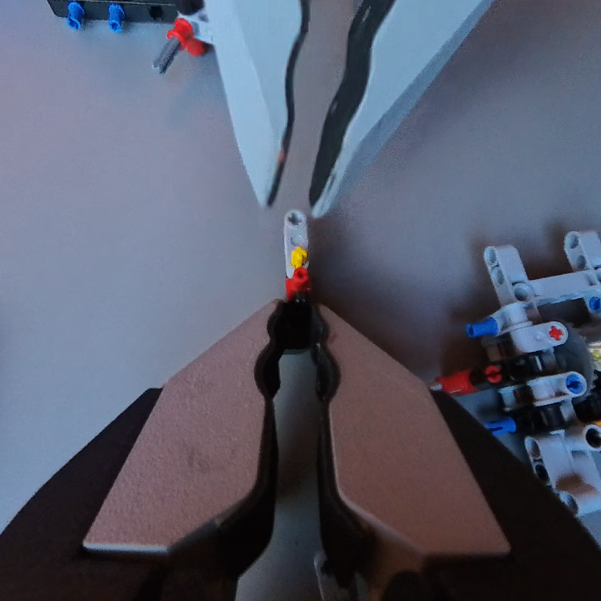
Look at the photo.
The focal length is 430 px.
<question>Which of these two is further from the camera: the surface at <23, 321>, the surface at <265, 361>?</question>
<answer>The surface at <23, 321>.</answer>
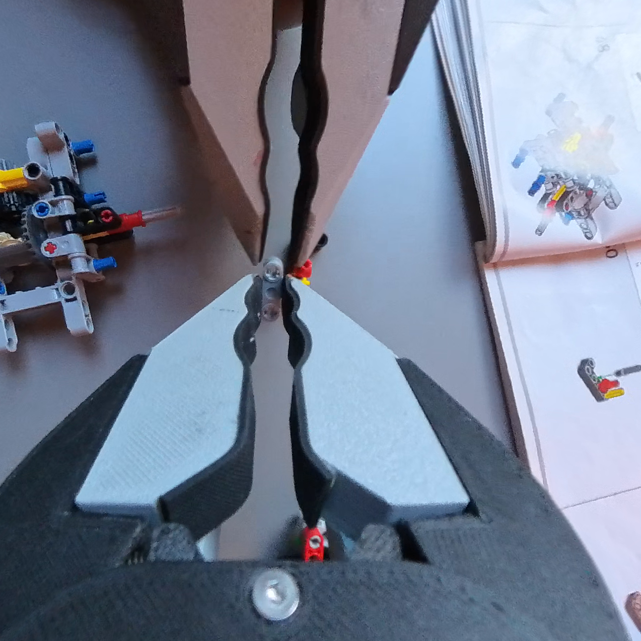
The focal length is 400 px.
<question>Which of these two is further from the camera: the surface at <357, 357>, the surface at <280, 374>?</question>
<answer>The surface at <280, 374>.</answer>
